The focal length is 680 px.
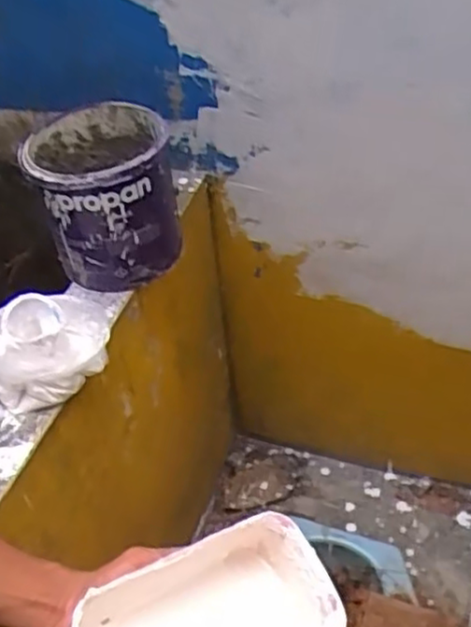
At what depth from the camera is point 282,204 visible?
3.672 ft

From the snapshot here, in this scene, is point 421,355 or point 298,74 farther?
point 421,355

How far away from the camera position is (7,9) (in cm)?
101.1

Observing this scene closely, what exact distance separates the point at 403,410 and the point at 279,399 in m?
0.25

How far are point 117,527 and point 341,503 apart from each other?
2.297ft

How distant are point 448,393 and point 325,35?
711 mm

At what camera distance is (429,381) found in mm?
1287

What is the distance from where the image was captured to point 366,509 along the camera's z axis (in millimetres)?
1465

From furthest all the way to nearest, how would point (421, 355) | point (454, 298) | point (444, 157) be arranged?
1. point (421, 355)
2. point (454, 298)
3. point (444, 157)

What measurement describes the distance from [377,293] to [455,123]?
13.17 inches

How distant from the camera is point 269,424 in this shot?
1500 mm

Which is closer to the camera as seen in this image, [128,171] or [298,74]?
[128,171]

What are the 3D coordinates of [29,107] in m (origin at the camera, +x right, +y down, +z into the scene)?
(-0.338, -0.338, 1.105)

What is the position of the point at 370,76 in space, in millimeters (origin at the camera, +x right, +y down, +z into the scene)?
(182, -322, 924)

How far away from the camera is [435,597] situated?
1314mm

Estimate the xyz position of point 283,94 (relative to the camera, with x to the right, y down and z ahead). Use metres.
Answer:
(0.068, -0.310, 0.965)

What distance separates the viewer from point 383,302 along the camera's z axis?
46.98 inches

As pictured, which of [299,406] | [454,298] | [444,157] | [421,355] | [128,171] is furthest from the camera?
[299,406]

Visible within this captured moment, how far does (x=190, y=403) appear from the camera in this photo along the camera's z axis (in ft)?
3.80

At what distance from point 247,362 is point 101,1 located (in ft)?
2.40

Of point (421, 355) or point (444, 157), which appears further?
point (421, 355)

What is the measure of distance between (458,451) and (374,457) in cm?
18.3

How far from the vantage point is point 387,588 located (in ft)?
4.32
